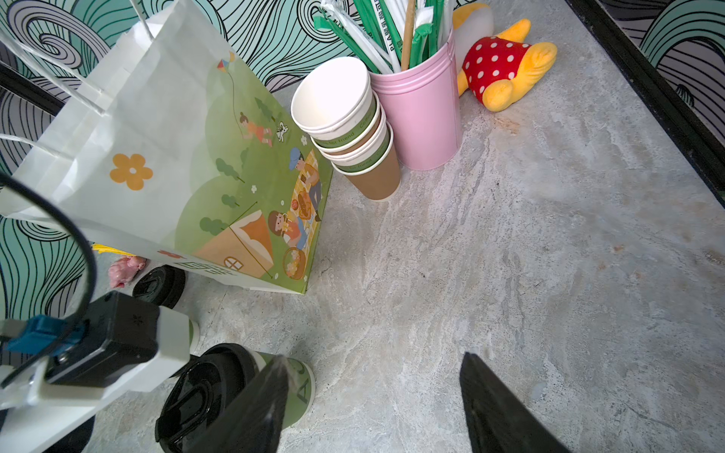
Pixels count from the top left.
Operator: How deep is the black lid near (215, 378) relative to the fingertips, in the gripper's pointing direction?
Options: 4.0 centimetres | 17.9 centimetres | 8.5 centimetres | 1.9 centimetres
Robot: 8.5 centimetres
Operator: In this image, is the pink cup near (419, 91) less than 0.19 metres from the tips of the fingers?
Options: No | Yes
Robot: No
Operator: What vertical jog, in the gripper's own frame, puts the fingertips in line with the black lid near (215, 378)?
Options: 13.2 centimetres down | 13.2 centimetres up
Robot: 13.2 centimetres down
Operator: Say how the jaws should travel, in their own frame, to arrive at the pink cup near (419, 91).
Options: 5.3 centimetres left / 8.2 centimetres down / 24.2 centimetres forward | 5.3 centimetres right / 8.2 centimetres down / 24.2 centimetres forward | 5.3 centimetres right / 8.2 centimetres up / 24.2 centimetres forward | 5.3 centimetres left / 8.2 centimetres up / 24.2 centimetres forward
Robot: 5.3 centimetres right / 8.2 centimetres up / 24.2 centimetres forward
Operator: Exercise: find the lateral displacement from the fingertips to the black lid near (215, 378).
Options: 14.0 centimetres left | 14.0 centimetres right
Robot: 14.0 centimetres left
